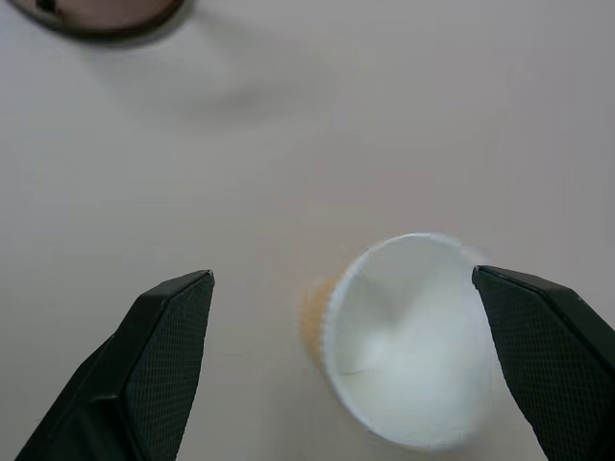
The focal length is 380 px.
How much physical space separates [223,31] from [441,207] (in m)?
0.164

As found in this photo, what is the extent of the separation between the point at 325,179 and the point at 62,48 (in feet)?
0.484

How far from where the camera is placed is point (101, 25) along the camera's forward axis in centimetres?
19.0

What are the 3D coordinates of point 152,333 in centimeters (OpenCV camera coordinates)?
(-2.6, 1.8, 6.6)

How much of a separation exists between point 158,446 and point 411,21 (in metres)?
0.276

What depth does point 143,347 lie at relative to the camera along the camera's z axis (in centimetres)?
6.4

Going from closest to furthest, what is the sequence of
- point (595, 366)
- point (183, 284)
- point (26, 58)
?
point (595, 366) → point (183, 284) → point (26, 58)

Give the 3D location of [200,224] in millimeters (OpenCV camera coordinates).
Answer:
(-51, -3, 189)

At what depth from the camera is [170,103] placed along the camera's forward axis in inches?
7.60

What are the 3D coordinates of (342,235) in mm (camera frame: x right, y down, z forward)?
(22, 3, 209)

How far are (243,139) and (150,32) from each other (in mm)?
76

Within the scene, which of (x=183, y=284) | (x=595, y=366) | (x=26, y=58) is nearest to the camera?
(x=595, y=366)

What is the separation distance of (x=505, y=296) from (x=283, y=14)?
0.673ft

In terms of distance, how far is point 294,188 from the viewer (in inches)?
8.16

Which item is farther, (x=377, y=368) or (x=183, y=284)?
(x=377, y=368)

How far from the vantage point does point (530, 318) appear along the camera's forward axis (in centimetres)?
7.8

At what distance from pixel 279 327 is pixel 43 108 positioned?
15.4cm

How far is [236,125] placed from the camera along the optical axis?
20.2 cm

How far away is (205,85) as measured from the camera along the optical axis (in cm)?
19.9

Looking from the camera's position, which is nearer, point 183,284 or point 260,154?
point 183,284

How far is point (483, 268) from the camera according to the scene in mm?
98

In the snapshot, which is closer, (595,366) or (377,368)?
(595,366)

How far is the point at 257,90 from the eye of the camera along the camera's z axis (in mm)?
208
